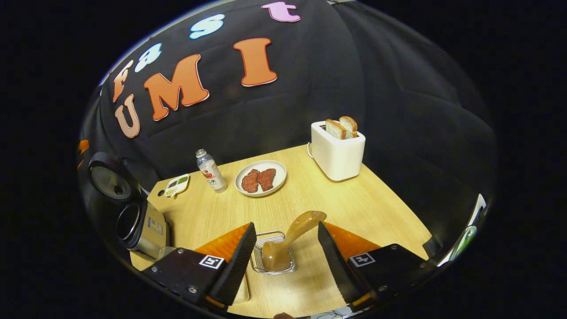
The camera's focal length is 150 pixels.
**Question:** From where this photo was taken, how far away is the surface at [277, 187], in m?
**Answer:** 0.428 metres

**Question:** Please compare the surface at [308, 166] and the surface at [215, 137] and say which is nearer to the camera.
**Answer:** The surface at [308, 166]

**Question:** Depth estimate for the surface at [405, 188], please. (in m)
**Answer:** 0.508 metres

